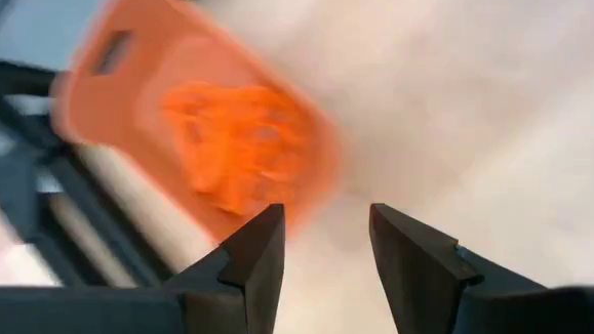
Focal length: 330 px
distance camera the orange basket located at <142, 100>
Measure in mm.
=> 231
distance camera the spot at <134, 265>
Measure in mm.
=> 237
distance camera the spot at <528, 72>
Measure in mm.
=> 184
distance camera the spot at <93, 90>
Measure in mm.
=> 198
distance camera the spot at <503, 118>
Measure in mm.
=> 190
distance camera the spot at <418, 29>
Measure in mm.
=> 195
